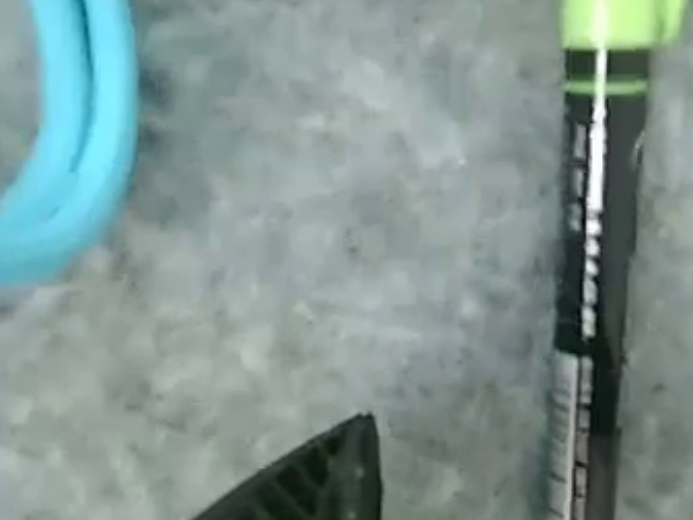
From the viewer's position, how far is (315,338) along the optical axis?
0.133 metres

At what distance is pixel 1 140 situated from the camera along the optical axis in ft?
0.419

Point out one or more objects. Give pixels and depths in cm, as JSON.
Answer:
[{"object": "green marker", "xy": [593, 325], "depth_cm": 12.3}]

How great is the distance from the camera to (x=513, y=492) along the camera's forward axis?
0.138 m

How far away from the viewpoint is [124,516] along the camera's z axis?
0.139 meters

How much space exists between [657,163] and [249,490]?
71mm

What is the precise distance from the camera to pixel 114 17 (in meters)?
0.117

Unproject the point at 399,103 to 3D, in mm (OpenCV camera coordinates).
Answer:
(7, -21, 126)

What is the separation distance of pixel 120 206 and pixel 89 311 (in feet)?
0.051

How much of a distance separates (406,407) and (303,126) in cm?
4.3

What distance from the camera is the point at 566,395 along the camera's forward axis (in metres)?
0.126

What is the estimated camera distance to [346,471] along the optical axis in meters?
0.118

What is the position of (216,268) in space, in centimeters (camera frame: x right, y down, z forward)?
(-1.8, 0.1, 13.1)

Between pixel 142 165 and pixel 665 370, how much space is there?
80 millimetres

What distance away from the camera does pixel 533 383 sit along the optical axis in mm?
134
